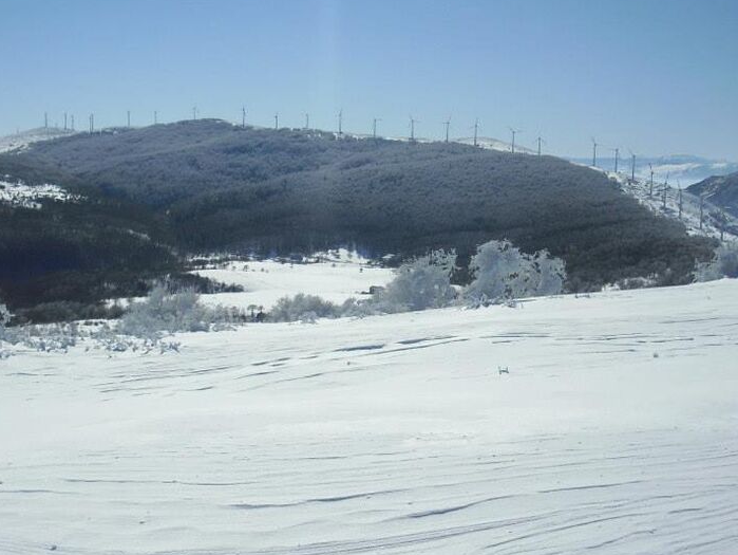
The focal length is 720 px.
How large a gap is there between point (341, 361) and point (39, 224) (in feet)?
168

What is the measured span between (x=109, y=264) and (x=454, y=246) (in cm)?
2583

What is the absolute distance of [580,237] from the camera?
50890 millimetres

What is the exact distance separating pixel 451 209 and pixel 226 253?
945 inches

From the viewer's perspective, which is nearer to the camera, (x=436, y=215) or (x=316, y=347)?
(x=316, y=347)

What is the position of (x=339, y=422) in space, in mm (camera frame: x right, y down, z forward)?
(-321, 1582, 7861)

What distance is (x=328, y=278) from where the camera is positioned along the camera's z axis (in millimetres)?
42329

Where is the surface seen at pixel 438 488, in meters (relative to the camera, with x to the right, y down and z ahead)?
(0.55, 1.68, 5.67)

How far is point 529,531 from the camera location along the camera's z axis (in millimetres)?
4882

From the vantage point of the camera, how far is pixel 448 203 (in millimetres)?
77434

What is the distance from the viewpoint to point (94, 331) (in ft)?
49.4

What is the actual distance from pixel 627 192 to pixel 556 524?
240 ft

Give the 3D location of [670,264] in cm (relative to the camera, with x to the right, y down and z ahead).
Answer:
(1407, -59, 3281)

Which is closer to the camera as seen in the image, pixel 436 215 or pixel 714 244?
pixel 714 244

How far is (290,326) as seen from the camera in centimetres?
1618

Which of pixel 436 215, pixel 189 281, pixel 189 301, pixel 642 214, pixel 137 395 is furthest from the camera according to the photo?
pixel 436 215

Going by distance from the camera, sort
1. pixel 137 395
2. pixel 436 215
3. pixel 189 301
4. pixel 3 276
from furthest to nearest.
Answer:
pixel 436 215 → pixel 3 276 → pixel 189 301 → pixel 137 395

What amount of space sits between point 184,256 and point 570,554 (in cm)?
5849

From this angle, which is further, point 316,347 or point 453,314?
point 453,314

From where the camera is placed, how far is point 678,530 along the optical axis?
4.77m

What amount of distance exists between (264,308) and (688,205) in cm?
5391

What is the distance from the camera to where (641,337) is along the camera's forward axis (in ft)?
39.3

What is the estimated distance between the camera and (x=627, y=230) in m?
50.2
